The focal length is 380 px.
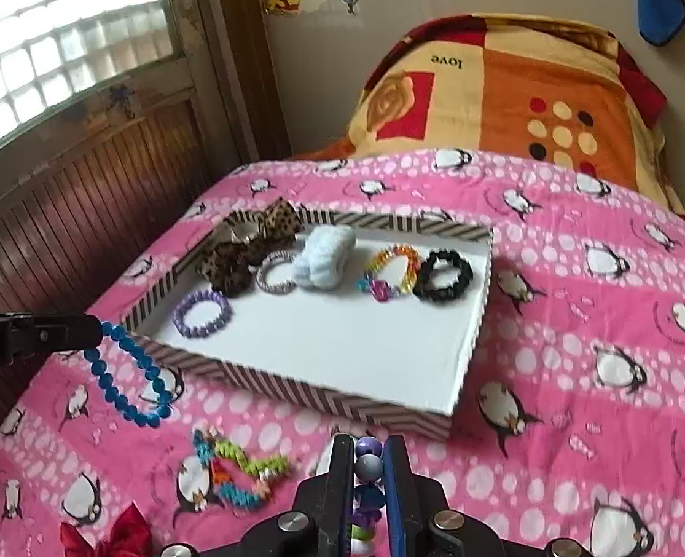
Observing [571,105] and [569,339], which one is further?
[571,105]

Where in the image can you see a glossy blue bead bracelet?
(129, 382)

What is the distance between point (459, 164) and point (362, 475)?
1.496 ft

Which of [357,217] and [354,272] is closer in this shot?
[354,272]

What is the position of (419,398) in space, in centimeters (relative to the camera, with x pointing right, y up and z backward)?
(5.6, -8.6, -26.2)

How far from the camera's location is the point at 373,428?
0.248 meters

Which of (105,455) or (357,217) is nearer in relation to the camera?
(105,455)

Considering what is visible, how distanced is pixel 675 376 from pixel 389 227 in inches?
12.88

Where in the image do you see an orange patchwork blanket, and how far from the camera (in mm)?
[510,93], 516 mm

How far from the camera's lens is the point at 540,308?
314 mm

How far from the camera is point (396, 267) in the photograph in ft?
1.272

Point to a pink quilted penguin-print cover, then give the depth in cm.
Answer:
(571, 358), 26.6 cm

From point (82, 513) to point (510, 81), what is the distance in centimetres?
77.1

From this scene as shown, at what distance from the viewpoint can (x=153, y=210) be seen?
2.227 ft

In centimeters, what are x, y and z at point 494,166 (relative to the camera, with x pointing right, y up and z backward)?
(19.6, 15.6, -46.2)

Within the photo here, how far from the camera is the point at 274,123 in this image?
88.3cm

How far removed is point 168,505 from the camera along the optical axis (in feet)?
0.711

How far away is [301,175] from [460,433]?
0.470m

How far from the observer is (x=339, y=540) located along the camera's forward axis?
6.6cm

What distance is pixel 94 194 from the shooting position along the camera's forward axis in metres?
0.543
